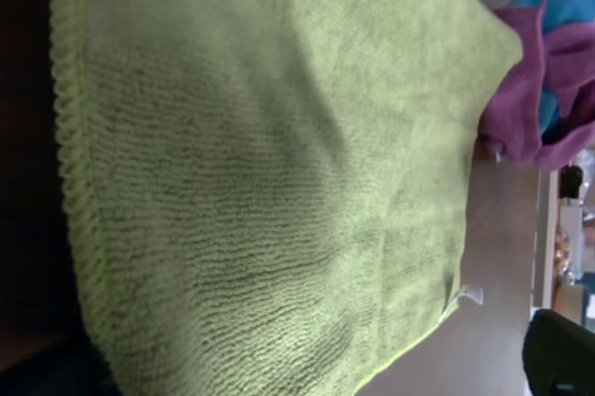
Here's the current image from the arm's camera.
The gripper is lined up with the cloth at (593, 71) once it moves 9 inches right and 0 inches up.
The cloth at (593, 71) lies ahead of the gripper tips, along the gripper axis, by 11 inches.
